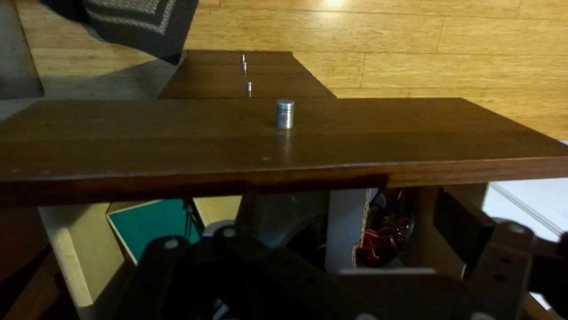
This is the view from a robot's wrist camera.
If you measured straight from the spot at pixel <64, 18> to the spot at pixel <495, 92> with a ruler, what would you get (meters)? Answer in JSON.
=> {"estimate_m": 1.61}
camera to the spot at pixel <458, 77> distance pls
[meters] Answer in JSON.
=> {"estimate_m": 1.29}
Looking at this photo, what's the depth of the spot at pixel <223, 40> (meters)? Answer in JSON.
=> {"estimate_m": 1.12}
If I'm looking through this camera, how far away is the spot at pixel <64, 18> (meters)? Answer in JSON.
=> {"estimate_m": 1.03}
